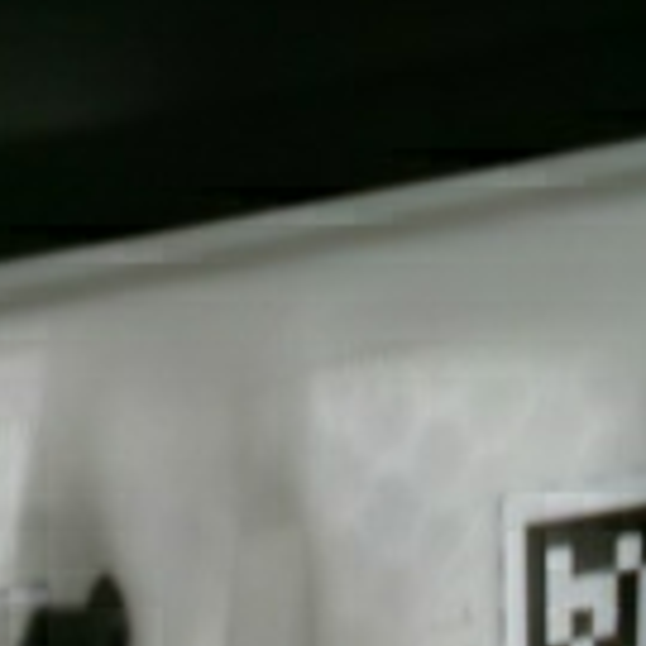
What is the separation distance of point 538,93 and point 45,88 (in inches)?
2.09

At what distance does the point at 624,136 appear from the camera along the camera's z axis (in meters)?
0.082

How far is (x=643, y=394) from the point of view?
0.078 m

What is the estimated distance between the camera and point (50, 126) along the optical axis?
8.3cm

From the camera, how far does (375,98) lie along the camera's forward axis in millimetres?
81

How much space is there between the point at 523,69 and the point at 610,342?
0.019 meters

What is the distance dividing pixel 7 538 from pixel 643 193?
0.217ft

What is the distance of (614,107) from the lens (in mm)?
81

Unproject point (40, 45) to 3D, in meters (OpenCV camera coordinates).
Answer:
(-0.030, -0.016, 0.080)

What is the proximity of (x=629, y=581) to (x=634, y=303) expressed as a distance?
0.062 feet

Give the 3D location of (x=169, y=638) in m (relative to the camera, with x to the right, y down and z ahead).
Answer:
(-0.015, 0.018, 0.078)

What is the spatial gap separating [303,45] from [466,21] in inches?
0.69

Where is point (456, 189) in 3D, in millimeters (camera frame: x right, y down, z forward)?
(14, -8, 80)

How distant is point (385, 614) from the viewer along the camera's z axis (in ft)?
0.277

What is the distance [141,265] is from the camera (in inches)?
3.09

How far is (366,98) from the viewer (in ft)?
0.267

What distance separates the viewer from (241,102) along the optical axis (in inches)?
3.22

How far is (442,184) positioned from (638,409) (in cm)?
2.4
